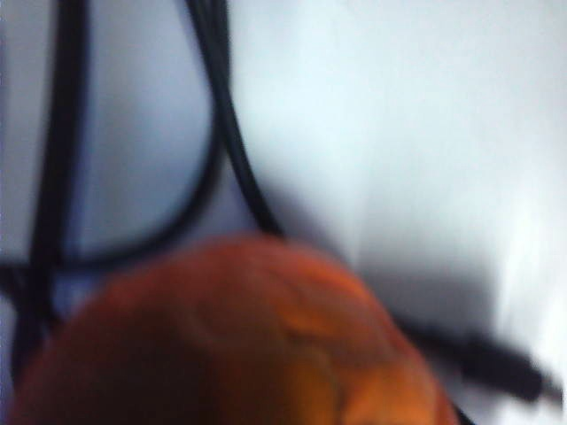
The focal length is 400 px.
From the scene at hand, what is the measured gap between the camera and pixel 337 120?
99mm

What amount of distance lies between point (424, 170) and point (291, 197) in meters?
0.034

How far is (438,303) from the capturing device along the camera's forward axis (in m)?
0.102

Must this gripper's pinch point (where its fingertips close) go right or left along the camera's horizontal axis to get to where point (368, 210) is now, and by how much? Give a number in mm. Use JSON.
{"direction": "right", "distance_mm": 29}

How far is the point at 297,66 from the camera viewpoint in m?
0.098

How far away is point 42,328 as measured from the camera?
11.7cm

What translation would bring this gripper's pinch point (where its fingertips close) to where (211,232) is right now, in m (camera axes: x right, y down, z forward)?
(-0.012, -0.033, 0.012)

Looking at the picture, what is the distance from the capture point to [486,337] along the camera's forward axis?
0.333ft

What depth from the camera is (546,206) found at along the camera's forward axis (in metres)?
0.095

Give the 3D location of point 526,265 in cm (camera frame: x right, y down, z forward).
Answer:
(5.7, 1.2, 9.8)

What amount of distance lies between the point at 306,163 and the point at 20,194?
0.079m

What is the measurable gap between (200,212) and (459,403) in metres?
0.084

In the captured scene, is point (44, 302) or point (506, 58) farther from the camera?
point (44, 302)

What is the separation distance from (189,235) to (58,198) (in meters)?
0.036

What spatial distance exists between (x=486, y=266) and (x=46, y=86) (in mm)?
121

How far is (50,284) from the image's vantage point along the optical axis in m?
0.115

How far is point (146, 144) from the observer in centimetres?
10.6

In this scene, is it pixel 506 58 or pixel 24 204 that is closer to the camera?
pixel 506 58

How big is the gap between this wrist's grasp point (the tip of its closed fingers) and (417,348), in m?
0.043

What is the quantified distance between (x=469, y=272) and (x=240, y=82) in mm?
74

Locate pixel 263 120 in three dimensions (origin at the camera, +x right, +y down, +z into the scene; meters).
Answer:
(-0.007, -0.023, 0.101)

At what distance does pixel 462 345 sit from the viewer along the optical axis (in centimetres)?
10.2

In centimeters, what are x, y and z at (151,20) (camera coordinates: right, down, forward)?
(-3.5, -4.8, 10.0)
